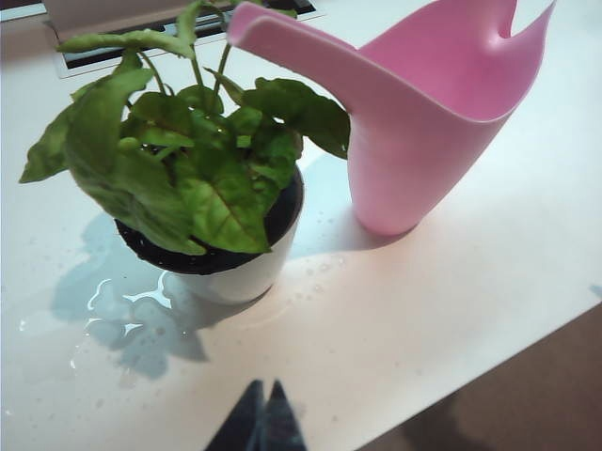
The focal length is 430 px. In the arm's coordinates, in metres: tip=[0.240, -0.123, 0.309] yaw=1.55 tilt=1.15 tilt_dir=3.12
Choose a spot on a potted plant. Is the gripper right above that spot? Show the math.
Potted plant: at (198, 180)
Going straight down, the gripper lands: below the picture
Error right in the picture ≈ -0.049 m
Error up in the picture ≈ 0.124 m
Picture right, in the arm's axes = (cos(yaw), sin(yaw)) = (cos(1.55), sin(1.55)) = (0.021, 1.000)
Picture up, in the arm's axes = (-sin(yaw), cos(yaw)) = (-1.000, 0.021)
Move = error right × picture right + error up × picture up = -0.049 × (0.021, 1.000) + 0.124 × (-1.000, 0.021) = (-0.125, -0.046) m
Target = tip + move = (0.240, -0.123) + (-0.125, -0.046) = (0.115, -0.169) m
Length of the move = √((-0.125)² + (-0.046)²) = 0.133 m
Lined up (within 0.02 m)? 0.133 ≥ 0.02, so no
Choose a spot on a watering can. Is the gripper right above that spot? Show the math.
Watering can: at (402, 107)
Going straight down, the gripper lands: below the picture
Error right in the picture ≈ 0.063 m
Error up in the picture ≈ 0.185 m
Picture right, in the arm's axes = (cos(yaw), sin(yaw)) = (cos(1.55), sin(1.55)) = (0.021, 1.000)
Picture up, in the arm's axes = (-sin(yaw), cos(yaw)) = (-1.000, 0.021)
Move = error right × picture right + error up × picture up = 0.063 × (0.021, 1.000) + 0.185 × (-1.000, 0.021) = (-0.184, 0.067) m
Target = tip + move = (0.240, -0.123) + (-0.184, 0.067) = (0.056, -0.056) m
Length of the move = √((-0.184)² + 0.067²) = 0.196 m
Lined up (within 0.02 m)? 0.196 ≥ 0.02, so no
